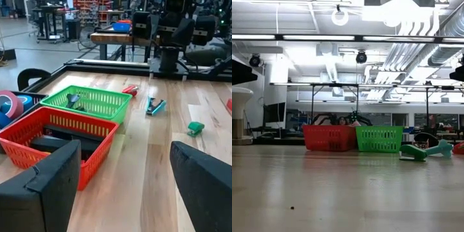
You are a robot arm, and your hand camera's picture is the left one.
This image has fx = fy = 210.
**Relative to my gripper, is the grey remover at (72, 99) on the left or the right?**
left

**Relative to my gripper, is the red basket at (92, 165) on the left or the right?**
left

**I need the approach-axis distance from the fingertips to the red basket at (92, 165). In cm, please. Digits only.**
15.3

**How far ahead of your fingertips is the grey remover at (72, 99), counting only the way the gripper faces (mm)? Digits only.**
349

